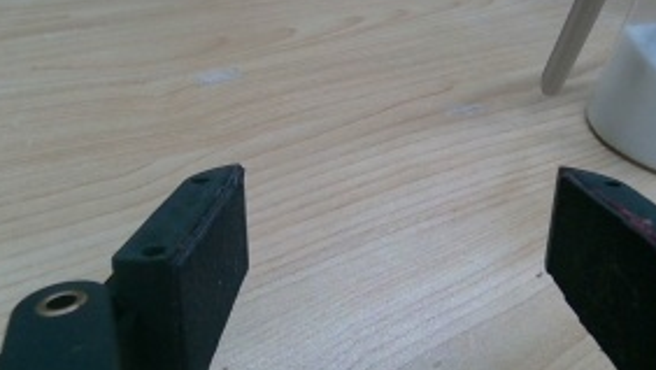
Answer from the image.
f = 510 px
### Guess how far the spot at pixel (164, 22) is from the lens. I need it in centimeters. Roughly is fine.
Around 30 centimeters.

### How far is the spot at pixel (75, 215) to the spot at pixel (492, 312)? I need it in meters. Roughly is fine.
Around 0.15 meters.

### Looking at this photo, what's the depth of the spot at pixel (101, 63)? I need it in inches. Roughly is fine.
Around 10 inches.

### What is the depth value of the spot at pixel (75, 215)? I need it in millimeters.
Around 183 millimeters.

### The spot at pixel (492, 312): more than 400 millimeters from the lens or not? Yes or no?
No.

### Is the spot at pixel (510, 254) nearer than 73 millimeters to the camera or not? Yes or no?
No.

